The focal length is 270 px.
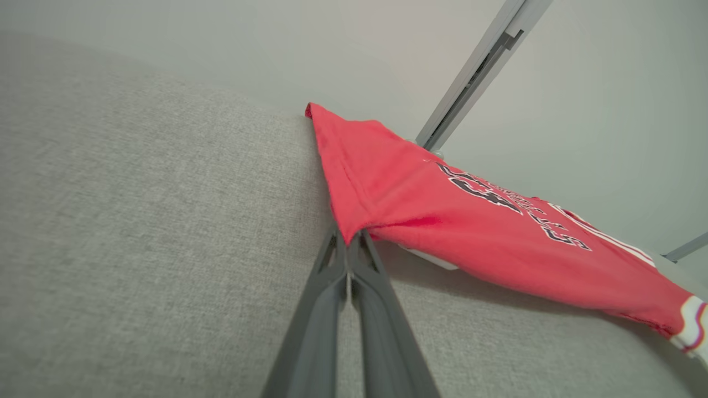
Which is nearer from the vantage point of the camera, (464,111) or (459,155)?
(464,111)

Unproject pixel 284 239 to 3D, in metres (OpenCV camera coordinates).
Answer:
(-0.037, 0.014, 0.142)

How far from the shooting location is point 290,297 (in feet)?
0.40

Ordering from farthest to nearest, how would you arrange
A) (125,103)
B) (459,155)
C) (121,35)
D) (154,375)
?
(459,155)
(121,35)
(125,103)
(154,375)

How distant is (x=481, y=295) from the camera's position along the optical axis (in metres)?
0.17

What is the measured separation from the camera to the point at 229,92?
23.4 cm

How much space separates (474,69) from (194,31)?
0.52 m

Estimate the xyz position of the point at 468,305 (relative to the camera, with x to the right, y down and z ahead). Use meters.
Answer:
(0.067, 0.055, 0.160)

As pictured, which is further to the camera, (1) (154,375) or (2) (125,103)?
(2) (125,103)

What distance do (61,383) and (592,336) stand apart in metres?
0.28

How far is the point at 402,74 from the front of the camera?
0.52 m

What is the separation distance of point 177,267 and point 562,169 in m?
0.83

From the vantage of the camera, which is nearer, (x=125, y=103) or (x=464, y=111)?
(x=125, y=103)

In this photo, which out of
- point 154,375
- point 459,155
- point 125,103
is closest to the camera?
point 154,375

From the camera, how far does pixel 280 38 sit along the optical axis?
1.560 feet

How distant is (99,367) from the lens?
81 mm

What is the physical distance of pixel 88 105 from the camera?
157 millimetres

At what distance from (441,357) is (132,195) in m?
0.17

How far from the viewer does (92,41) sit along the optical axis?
1.522 ft

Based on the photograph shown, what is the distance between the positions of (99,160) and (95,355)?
0.325 ft

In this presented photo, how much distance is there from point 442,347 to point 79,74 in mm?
288

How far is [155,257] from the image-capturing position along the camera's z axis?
0.11 meters

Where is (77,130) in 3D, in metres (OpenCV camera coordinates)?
(-0.152, -0.045, 0.140)
